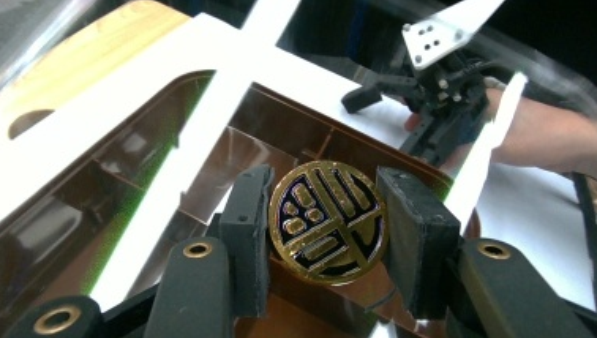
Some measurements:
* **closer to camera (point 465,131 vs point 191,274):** point 191,274
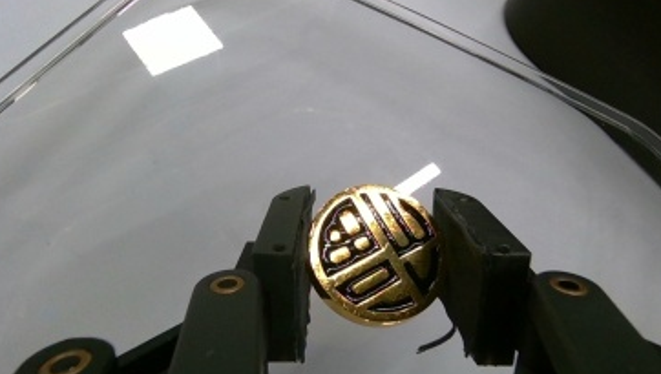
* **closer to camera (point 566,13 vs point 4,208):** point 4,208
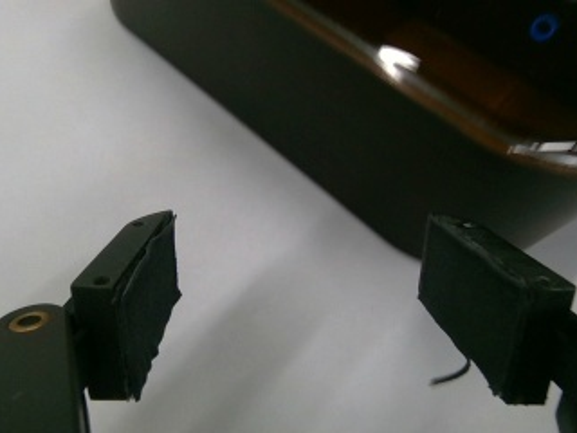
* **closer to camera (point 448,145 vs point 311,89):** point 448,145
